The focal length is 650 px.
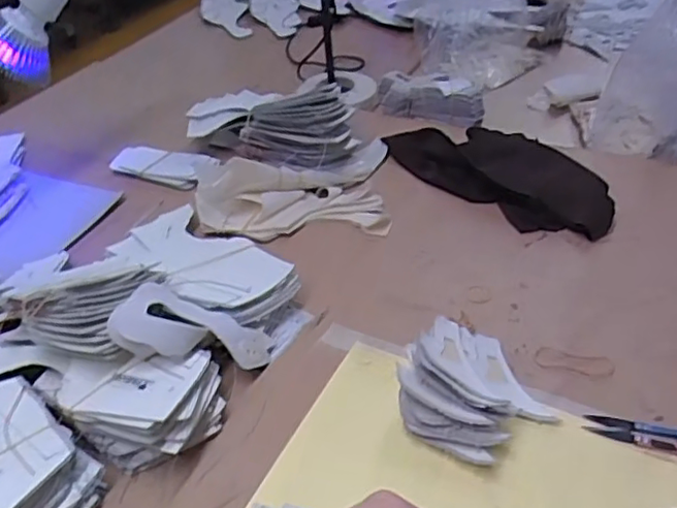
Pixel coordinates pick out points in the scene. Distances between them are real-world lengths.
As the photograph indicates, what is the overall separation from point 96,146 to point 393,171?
0.399 m

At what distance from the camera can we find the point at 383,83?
0.863 metres

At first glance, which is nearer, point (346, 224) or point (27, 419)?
point (27, 419)

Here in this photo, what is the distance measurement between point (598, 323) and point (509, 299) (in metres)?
0.075

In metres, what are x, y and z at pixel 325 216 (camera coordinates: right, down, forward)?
(-0.013, -0.038, 0.661)

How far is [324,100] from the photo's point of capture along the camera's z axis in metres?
0.674

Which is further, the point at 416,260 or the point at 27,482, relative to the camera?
the point at 416,260

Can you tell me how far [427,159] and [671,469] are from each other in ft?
1.294

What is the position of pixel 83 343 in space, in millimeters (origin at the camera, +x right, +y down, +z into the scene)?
(-184, 64, 468)

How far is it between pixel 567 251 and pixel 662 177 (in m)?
0.168

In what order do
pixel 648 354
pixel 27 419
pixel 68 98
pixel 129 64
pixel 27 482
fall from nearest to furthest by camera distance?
pixel 27 482, pixel 27 419, pixel 648 354, pixel 68 98, pixel 129 64

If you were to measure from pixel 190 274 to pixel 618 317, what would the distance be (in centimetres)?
36.9

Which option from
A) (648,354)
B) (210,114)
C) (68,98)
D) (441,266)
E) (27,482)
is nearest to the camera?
(27,482)

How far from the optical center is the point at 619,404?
47.8cm

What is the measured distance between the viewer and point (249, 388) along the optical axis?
506mm

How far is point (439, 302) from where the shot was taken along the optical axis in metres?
0.569

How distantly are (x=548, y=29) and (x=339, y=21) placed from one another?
1.174 ft

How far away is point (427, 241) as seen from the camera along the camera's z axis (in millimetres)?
629

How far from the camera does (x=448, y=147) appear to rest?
71.0 cm

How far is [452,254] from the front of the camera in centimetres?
61.5

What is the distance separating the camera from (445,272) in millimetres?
594

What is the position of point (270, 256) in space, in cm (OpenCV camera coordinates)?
(-5.9, 0.2, 56.8)

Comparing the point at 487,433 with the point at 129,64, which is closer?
the point at 487,433
